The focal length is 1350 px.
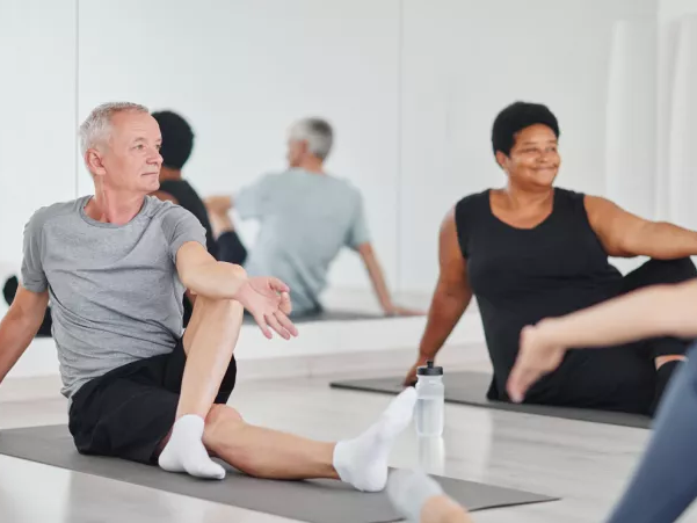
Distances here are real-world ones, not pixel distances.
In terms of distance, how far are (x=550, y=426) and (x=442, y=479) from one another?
102 cm

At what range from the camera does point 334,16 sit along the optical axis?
19.7ft

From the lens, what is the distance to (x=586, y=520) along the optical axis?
2.73 metres

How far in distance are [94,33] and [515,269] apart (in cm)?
187

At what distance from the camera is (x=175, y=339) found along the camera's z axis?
3.43 metres

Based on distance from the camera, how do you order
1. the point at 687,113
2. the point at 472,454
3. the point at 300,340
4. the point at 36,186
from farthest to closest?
the point at 687,113 → the point at 300,340 → the point at 36,186 → the point at 472,454

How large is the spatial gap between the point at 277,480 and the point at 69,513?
508 millimetres

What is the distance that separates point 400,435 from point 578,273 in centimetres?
86

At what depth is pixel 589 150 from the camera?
725 centimetres

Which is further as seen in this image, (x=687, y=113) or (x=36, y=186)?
(x=687, y=113)

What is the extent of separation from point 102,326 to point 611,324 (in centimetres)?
188

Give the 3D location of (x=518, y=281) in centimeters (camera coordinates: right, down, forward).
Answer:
(55, 6, 439)

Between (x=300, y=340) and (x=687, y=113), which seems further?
(x=687, y=113)

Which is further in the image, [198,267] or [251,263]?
[251,263]

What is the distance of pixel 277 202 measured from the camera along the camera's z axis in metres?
5.79

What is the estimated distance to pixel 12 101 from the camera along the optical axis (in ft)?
16.0

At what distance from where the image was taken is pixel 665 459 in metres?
1.76

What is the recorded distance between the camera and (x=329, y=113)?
6.01 meters

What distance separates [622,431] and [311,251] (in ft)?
7.34

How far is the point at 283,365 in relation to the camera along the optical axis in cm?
573

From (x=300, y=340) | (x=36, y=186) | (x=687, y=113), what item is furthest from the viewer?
(x=687, y=113)

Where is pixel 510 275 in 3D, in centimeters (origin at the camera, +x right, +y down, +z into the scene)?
(53, 5, 438)

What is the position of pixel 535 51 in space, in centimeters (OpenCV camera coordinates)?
(94, -106, 683)
